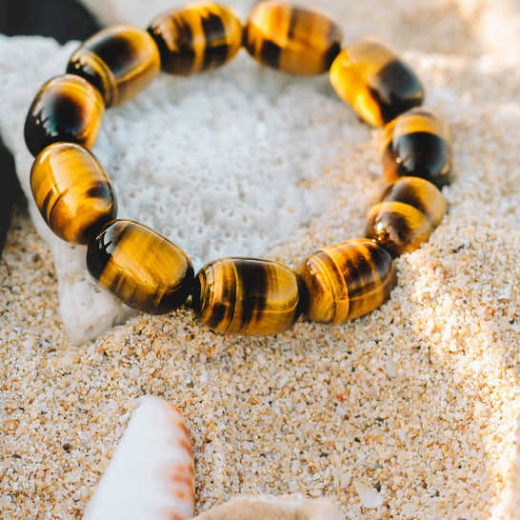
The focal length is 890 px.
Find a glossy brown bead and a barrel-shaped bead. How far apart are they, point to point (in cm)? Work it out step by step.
Glossy brown bead: at (247, 297), depth: about 13.9 cm
Barrel-shaped bead: at (140, 267), depth: about 13.8 cm
Gap in the image plane: about 1.7 cm
Depth gap = 13.9 - 13.8 = 0.1 cm
Straight-line distance = sqrt(gap in the image plane^2 + depth gap^2) = sqrt(1.7^2 + 0.1^2) = 1.7 cm
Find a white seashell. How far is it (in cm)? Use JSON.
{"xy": [138, 492], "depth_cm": 12.9}
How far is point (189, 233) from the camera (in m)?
0.16
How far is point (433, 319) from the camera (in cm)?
14.5
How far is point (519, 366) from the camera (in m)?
0.14
